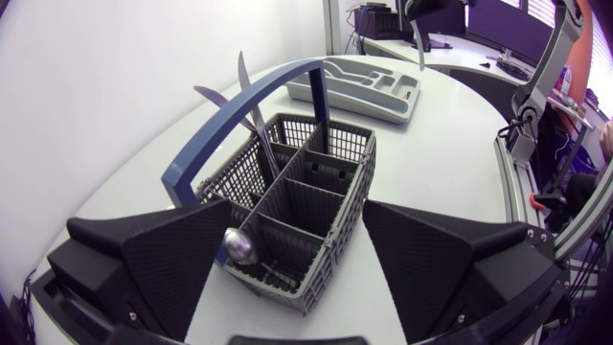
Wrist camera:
Checking: how far is the surface at (209,209) from my camera right now?
Answer: About 0.082 m
distance camera the surface at (227,311)
Answer: About 0.213 m
I want to know how far the surface at (113,143) is from the camera.
Answer: About 0.454 m
Looking at this photo, would you say the surface at (277,102) is nearer to the camera than the surface at (191,220)? Reply YES or NO.
Answer: NO
Kindly provide the distance between the surface at (212,149) and the surface at (277,102).
Answer: About 0.520 m
Compute the depth of the surface at (249,323) in camera coordinates.
Answer: About 0.201 m
please estimate depth for the surface at (212,149)
Answer: About 0.123 m
